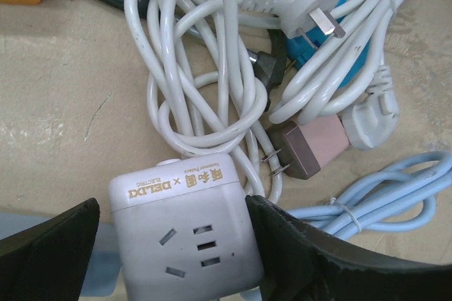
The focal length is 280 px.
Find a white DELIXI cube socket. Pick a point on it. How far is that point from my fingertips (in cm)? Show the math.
Where the fingertips would meet: pixel (175, 200), depth ≈ 14.8 cm
White DELIXI cube socket: pixel (191, 259), depth ≈ 10.7 cm
Ahead = object depth - fingertip depth = 10.7 - 14.8 = -4.1 cm
Right of the fingertips ≈ 0.8 cm
Down from the fingertips ≈ 1.7 cm
Distance = sqrt(ahead^2 + right^2 + down^2) = sqrt((-4.1)^2 + 0.8^2 + 1.7^2) = 4.5 cm
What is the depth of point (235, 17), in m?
0.152
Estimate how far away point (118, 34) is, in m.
0.178
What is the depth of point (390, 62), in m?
0.224
